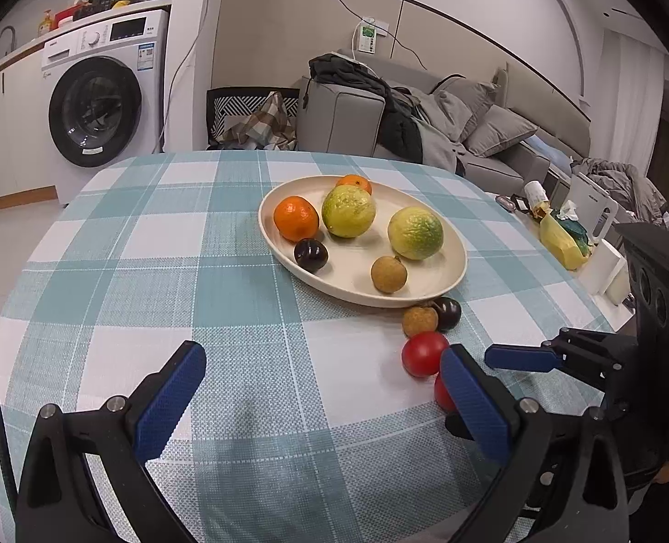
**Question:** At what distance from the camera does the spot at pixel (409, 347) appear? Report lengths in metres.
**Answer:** ~0.21 m.

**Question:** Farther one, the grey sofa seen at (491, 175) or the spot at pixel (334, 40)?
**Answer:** The spot at pixel (334, 40).

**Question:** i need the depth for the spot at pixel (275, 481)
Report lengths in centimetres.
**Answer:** ~13 cm.

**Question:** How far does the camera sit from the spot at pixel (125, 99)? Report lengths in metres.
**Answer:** ~0.97 m.

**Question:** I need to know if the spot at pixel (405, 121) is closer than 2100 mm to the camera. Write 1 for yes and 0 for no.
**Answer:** 1

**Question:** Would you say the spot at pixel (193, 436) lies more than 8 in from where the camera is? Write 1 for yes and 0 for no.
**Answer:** 0

